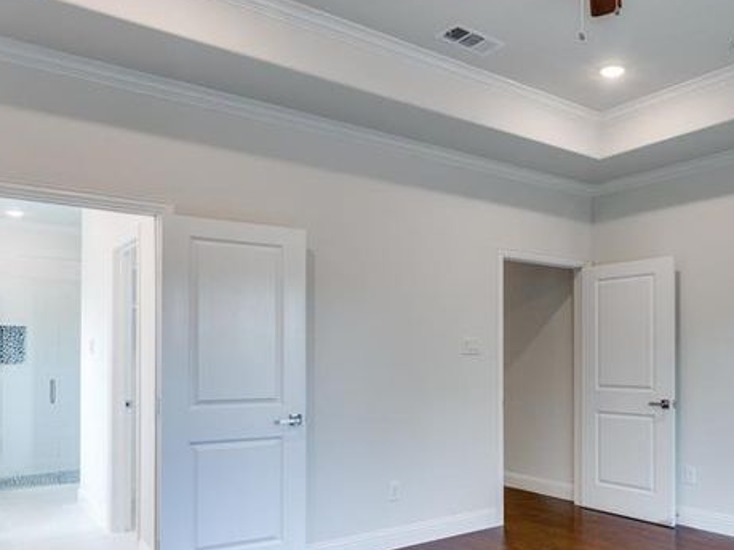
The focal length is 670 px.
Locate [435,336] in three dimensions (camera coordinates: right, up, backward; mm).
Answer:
(519, -456, -4836)

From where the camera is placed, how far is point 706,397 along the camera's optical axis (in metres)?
4.62

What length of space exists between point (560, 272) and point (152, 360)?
355 centimetres

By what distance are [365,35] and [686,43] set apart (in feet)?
6.10

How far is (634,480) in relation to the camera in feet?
16.1

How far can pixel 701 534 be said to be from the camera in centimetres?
438

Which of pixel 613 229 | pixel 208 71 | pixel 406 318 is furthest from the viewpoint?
pixel 613 229

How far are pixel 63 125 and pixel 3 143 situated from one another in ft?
0.91

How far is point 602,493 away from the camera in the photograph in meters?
5.17

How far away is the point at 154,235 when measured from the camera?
4260 mm

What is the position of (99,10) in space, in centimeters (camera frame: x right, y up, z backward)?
(-113, 115, -344)

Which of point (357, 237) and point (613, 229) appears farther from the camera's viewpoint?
point (613, 229)

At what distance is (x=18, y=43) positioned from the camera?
3.78 meters

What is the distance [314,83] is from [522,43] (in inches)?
48.1

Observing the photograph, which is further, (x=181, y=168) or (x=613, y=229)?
(x=613, y=229)

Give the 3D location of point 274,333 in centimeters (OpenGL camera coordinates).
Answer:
(-52, -36, -414)

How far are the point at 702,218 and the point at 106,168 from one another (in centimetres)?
400

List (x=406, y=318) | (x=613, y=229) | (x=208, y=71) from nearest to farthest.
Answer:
(x=208, y=71), (x=406, y=318), (x=613, y=229)

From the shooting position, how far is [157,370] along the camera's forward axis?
3.96 meters

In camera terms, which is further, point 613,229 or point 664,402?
point 613,229

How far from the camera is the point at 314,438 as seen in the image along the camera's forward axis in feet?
14.1

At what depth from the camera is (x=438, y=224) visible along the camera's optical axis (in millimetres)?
4955

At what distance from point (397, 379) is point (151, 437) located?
5.22ft
